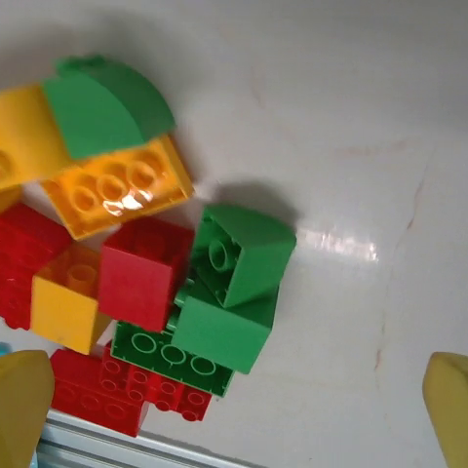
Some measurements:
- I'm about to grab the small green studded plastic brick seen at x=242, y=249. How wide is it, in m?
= 0.041
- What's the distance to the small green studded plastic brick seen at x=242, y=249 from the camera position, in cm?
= 14.3
